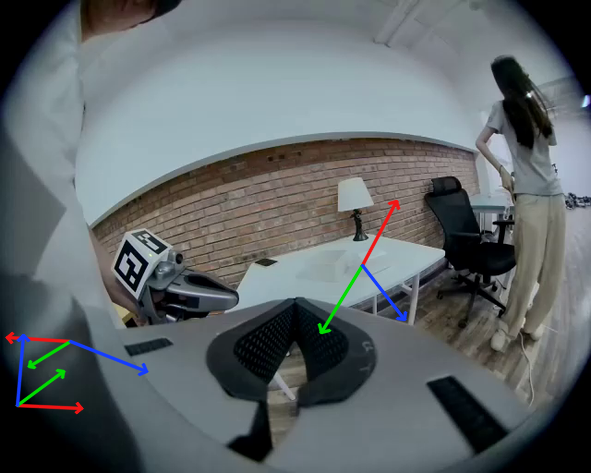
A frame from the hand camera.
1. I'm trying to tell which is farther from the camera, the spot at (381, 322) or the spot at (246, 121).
The spot at (246, 121) is the farther one.
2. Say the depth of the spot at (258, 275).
Roughly 64.9 centimetres.
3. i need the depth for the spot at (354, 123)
Approximately 73.5 centimetres.
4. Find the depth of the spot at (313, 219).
91.1 centimetres.
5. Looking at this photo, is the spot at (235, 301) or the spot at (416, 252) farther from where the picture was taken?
I think the spot at (416, 252).
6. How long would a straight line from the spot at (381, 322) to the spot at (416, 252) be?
I'd say 58.1 centimetres.
